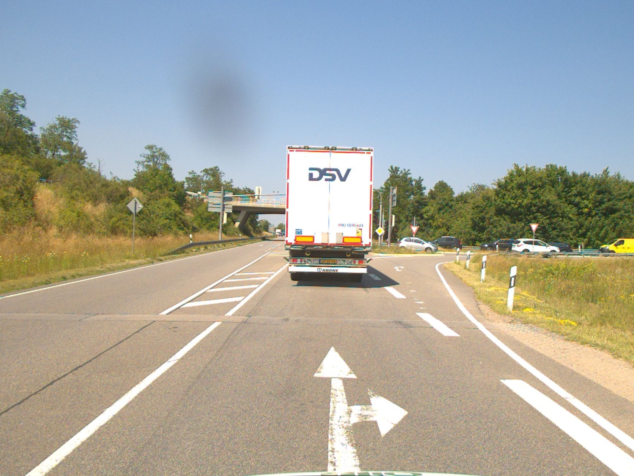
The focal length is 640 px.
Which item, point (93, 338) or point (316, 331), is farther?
point (316, 331)

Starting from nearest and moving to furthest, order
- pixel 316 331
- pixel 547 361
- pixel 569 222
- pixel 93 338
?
1. pixel 547 361
2. pixel 93 338
3. pixel 316 331
4. pixel 569 222

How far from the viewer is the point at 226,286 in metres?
18.2

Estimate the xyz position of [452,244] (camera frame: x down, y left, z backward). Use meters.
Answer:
(0.64, -15.07, -70.89)

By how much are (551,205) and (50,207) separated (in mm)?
57060

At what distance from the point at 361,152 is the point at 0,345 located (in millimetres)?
11997

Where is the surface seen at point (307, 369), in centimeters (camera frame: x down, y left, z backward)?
(144, 10, -739)

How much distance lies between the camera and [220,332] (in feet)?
32.0

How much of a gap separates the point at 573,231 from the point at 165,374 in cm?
7608

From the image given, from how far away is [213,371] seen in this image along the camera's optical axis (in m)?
7.16

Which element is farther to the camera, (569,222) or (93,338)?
(569,222)

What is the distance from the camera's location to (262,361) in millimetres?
7652

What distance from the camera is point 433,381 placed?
6.79 metres

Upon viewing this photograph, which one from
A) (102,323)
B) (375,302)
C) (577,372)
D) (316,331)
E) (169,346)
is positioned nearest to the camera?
(577,372)

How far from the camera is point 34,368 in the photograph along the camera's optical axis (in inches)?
286

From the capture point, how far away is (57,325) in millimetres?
10422

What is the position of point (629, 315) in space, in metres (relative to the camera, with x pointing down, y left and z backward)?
(1.44, -6.13, -12.39)

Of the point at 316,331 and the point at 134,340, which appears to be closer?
the point at 134,340

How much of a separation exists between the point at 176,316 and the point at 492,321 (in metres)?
5.82

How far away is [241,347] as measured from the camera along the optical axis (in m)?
8.64

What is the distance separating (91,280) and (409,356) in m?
14.3

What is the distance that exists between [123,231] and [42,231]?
16408mm

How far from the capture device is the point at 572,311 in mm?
13809
